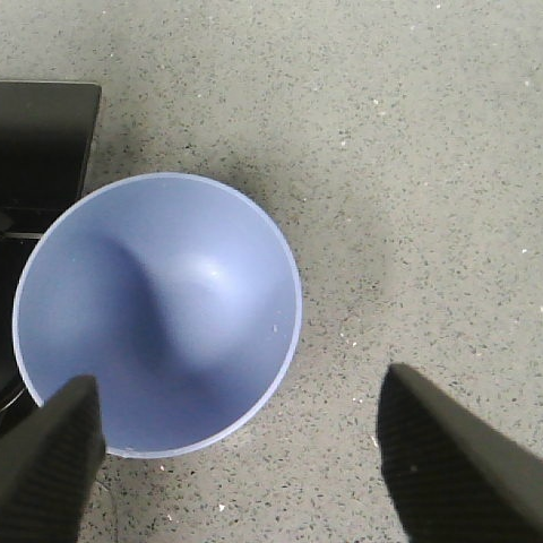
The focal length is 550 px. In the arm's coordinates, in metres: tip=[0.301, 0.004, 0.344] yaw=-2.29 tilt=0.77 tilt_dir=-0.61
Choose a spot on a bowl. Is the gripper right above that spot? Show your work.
Bowl: pixel (157, 311)
Spot straight below the gripper: (285, 462)
Gap right in the picture ≈ -0.074 m
Gap up in the picture ≈ 0.089 m
Picture right, in the arm's axes = (cos(yaw), sin(yaw)) = (cos(-2.29), sin(-2.29)) = (-0.659, -0.752)
Picture up, in the arm's axes = (-sin(yaw), cos(yaw)) = (0.752, -0.659)
Move = gap right × picture right + gap up × picture up = -0.074 × (-0.659, -0.752) + 0.089 × (0.752, -0.659) = (0.116, -0.003) m
Target = tip + move = (0.301, 0.004) + (0.116, -0.003) = (0.417, 0.001) m
Length of the move = √(0.116² + (-0.003)²) = 0.116 m
Lined up (within 0.02 m)? 0.116 ≥ 0.02, so no
